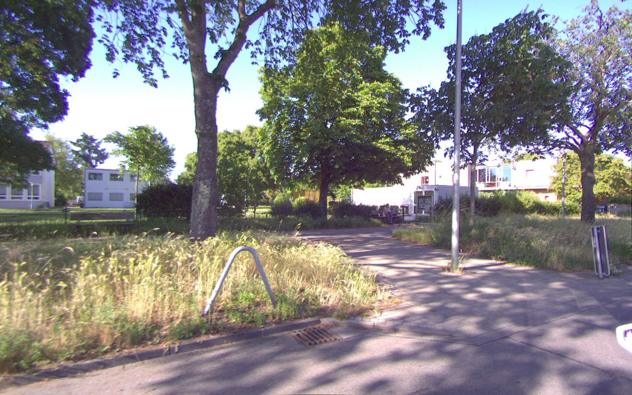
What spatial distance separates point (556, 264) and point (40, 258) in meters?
10.1

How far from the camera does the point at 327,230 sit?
14141 mm

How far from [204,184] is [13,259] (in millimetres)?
2945

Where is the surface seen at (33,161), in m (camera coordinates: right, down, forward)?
(-9.66, -1.24, 10.97)

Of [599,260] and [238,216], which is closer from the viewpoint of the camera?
[599,260]

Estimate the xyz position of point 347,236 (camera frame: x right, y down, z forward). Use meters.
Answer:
(1.06, 1.29, 11.96)

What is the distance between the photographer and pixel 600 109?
1390 centimetres

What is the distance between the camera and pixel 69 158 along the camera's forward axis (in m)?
71.3

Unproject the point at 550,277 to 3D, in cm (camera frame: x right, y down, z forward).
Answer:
(470, 151, 656)

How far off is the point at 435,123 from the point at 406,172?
1190 cm

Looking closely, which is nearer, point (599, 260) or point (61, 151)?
point (599, 260)

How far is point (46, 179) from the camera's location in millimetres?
50543

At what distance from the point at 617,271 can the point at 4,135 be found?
1866 cm

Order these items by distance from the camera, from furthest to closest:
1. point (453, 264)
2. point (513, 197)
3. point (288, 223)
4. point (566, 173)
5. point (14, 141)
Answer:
point (566, 173) > point (513, 197) > point (288, 223) > point (14, 141) > point (453, 264)

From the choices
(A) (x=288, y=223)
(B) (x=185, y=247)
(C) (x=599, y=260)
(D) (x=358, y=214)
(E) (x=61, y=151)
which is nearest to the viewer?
(B) (x=185, y=247)

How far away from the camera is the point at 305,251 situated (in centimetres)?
625

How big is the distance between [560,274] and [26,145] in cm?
1572

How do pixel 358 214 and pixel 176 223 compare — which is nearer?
pixel 176 223

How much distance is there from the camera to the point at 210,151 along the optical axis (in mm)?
6433

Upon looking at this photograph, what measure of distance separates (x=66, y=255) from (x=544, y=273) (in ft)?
29.4

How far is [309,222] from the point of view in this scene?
51.3 feet

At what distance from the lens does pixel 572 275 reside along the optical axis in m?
6.89

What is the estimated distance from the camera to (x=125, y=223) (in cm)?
1216
